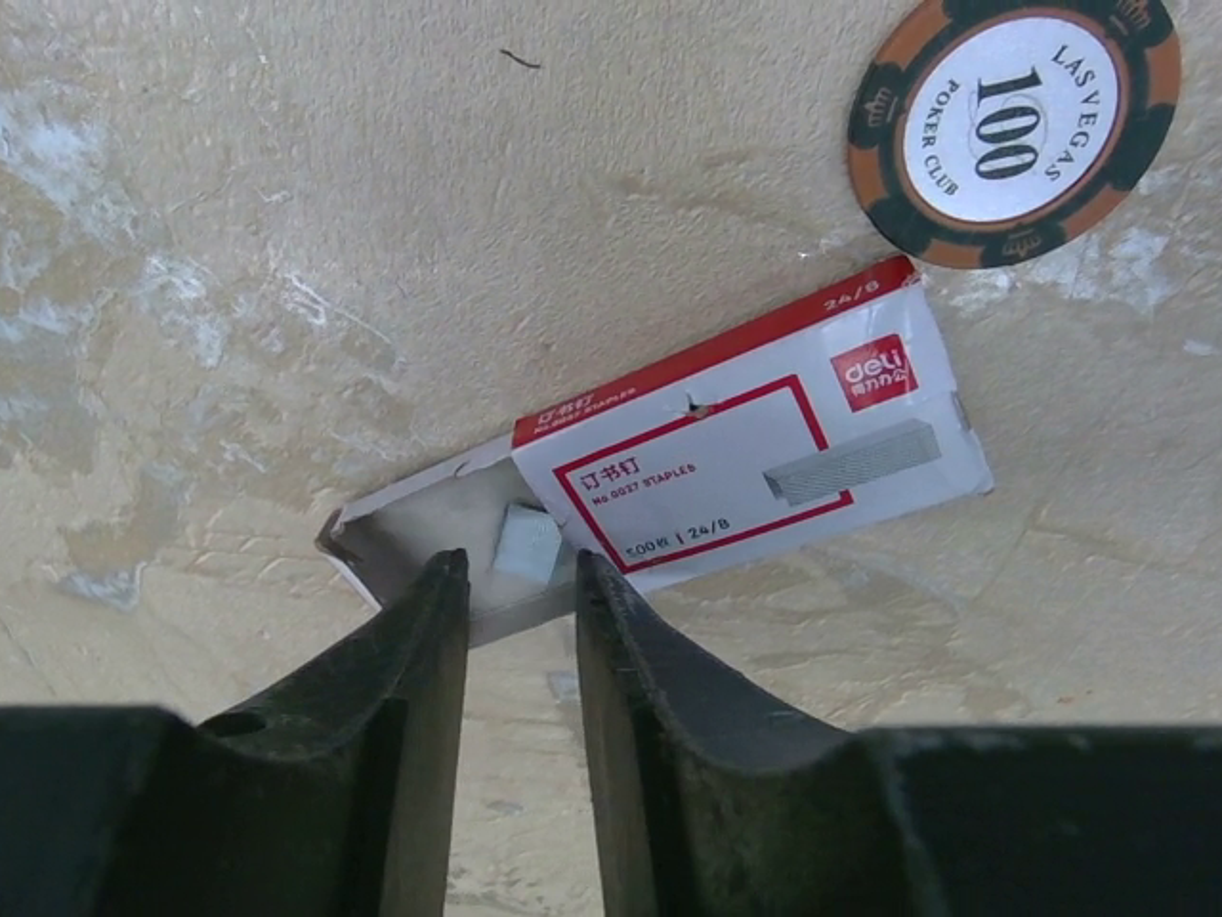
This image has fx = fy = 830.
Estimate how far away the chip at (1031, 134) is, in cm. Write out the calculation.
Actual size ≈ 4.0 cm
Opposite edges: (850, 134), (1165, 134)
Apparent size = 1165 - 850 = 315 px
Distance from the camera = focal length * actual size / apparent size = 830 * 4.0 / 315 = 10.5 cm
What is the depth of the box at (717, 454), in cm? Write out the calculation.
Actual size ≈ 11.0 cm
Opposite edges: (354, 585), (951, 371)
Apparent size = sqrt((951 - 354)^2 + (585 - 371)^2) = 634 px
Distance from the camera = focal length * actual size / apparent size = 830 * 11.0 / 634 = 14.4 cm
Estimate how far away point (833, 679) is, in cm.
17.7
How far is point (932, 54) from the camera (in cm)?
10.7
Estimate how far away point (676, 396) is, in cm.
13.1
